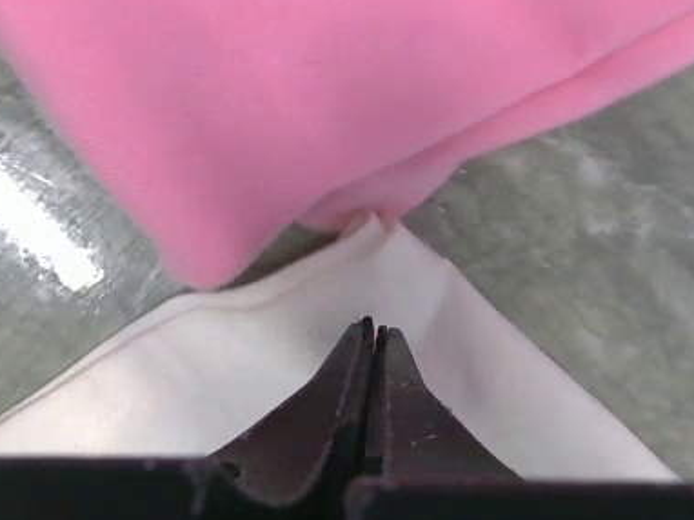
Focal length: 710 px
> Guess how far the point at [11, 160] is from the lens.
15.6 cm.
> Find which of the point at [446, 415] and the point at [665, 273] lies farther from the camera.
The point at [665, 273].
> Determine whether the point at [654, 490] or the point at [37, 310] is closer to the camera.
The point at [654, 490].
> Compute the depth of the point at [634, 455] in camera coordinates.
18.7 cm.
> distance from camera to the point at [627, 370]?
18.2 cm.
> How long would a straight line from the point at [634, 455] to the point at [665, 273] be?
5.1 cm.
